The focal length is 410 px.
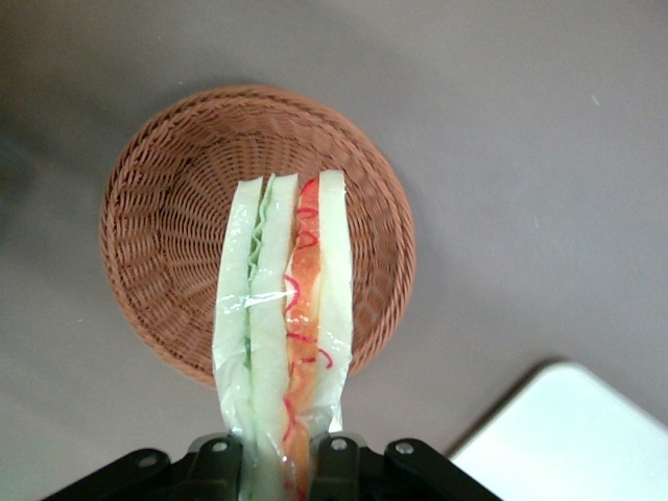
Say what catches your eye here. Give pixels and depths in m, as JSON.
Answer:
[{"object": "sandwich", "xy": [282, 324], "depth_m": 0.139}, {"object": "tray", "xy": [585, 439], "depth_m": 0.459}, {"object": "basket", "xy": [158, 231], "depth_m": 0.412}]

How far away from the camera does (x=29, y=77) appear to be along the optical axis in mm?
389

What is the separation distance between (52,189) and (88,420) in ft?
0.930

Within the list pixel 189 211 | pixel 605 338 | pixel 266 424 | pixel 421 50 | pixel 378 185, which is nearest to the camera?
pixel 266 424

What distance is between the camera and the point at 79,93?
0.390 m

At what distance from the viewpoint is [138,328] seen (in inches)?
15.72

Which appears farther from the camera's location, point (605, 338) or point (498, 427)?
point (498, 427)

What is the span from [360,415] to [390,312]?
0.557ft

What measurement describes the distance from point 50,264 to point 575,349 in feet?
1.896

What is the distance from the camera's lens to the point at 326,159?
0.379m

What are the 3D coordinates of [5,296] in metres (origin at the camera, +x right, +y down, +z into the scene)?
(-0.375, 0.047, 0.456)

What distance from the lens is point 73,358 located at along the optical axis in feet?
1.552

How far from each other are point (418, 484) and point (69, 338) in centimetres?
49.7

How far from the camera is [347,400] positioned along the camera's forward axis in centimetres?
46.6

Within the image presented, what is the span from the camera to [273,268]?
0.490 ft

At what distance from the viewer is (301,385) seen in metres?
0.132

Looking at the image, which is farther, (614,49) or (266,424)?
(614,49)

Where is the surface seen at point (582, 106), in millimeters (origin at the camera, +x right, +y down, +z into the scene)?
(224, -136, 367)
